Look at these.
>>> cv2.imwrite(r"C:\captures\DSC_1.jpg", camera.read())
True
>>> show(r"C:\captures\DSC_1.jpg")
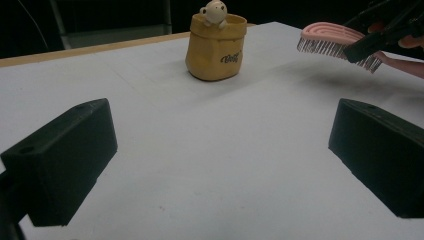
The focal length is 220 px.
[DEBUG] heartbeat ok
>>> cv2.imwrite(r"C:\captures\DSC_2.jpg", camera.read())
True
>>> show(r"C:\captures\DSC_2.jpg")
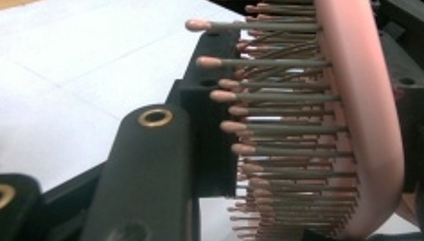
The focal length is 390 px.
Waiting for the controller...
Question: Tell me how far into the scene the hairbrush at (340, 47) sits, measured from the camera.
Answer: 6.6 cm

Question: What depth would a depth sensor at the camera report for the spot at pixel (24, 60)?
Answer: 38.6 cm

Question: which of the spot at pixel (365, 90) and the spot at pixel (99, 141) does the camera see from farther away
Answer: the spot at pixel (99, 141)

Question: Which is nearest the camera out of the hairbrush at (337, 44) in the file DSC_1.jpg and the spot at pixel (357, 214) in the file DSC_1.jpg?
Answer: the spot at pixel (357, 214) in the file DSC_1.jpg

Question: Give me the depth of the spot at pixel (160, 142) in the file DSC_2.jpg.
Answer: 7.3 cm

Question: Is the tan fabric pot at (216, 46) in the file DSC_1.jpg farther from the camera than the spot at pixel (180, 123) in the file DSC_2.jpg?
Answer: yes

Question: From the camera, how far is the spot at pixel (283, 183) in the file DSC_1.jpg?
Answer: 17.4 cm

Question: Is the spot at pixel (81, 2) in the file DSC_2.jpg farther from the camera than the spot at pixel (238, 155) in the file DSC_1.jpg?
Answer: yes

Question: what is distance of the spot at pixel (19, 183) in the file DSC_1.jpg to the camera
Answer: 5.4 cm

